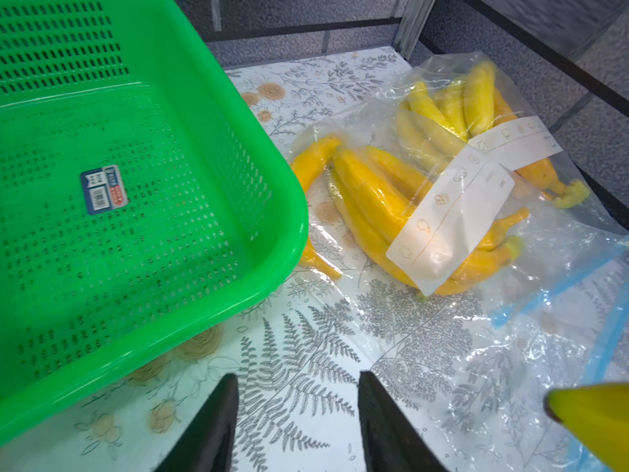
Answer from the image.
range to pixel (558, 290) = 32.2 cm
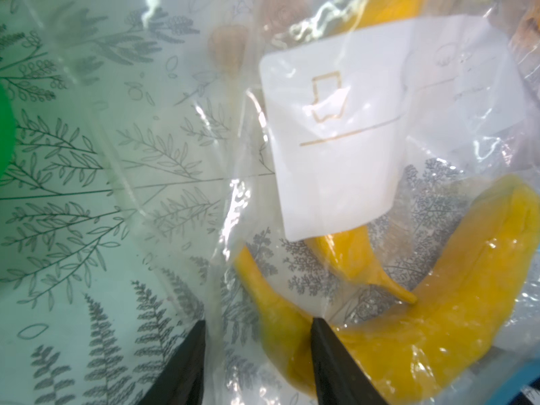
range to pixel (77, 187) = 9.2 cm
